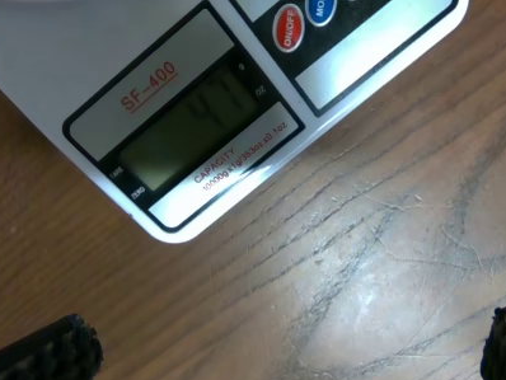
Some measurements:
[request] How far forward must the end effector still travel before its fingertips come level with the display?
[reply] 7.6 centimetres
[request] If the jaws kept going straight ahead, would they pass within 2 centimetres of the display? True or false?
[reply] False
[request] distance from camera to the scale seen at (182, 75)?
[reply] 14.2 centimetres
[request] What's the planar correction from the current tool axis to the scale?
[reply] Left: 3.8 centimetres, up: 4.8 centimetres
